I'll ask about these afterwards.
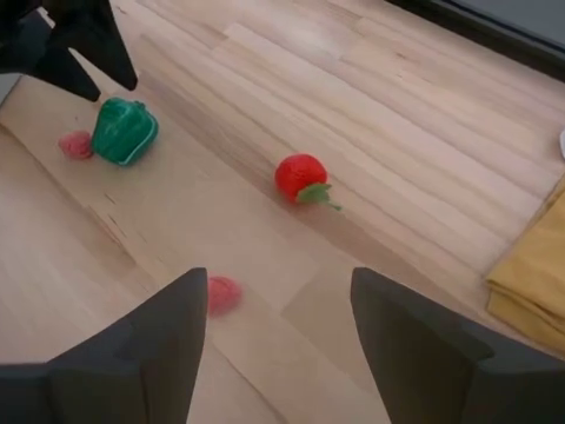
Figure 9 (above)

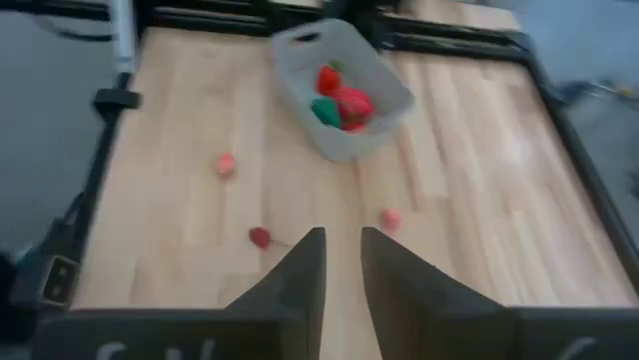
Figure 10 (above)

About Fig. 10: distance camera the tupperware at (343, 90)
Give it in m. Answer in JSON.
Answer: {"answer_m": 0.481}
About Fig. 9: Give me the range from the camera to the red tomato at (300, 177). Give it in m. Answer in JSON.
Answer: {"answer_m": 0.291}
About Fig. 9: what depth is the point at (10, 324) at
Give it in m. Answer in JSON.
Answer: {"answer_m": 0.260}
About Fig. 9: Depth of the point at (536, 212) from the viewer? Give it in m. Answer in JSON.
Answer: {"answer_m": 0.318}
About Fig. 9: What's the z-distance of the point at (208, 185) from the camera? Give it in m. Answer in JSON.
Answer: {"answer_m": 0.320}
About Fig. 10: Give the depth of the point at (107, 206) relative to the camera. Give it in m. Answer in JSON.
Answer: {"answer_m": 0.388}
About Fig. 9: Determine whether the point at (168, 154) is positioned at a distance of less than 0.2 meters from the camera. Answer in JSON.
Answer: {"answer": false}
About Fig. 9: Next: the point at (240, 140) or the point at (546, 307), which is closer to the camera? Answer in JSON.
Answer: {"answer": "point at (546, 307)"}
